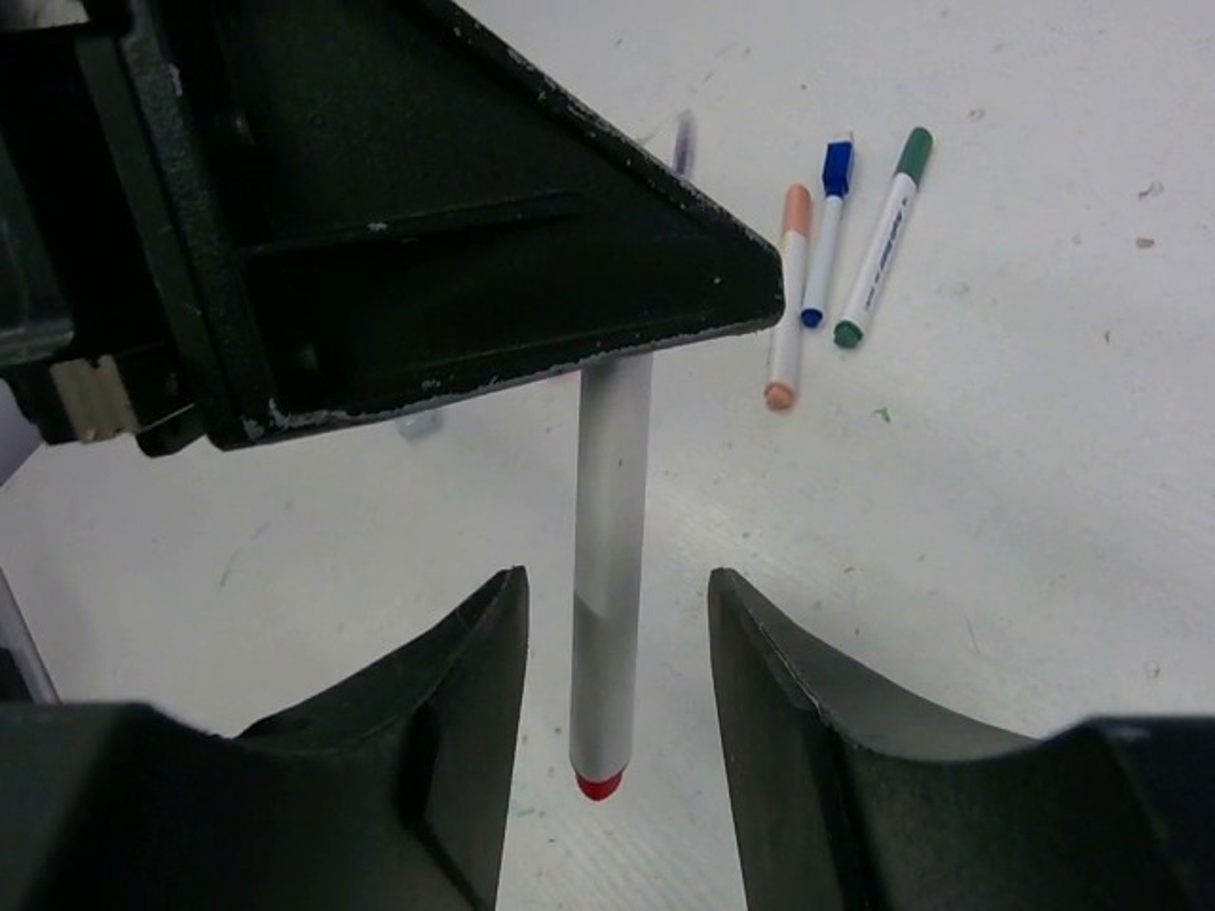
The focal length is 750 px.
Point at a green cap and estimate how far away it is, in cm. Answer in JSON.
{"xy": [917, 147], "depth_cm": 35.7}
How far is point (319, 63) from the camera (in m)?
0.10
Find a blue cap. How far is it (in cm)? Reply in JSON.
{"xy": [838, 169], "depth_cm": 36.5}
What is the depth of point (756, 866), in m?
0.10
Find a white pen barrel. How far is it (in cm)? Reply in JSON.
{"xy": [614, 418], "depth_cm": 12.6}
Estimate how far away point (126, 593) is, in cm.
44.4
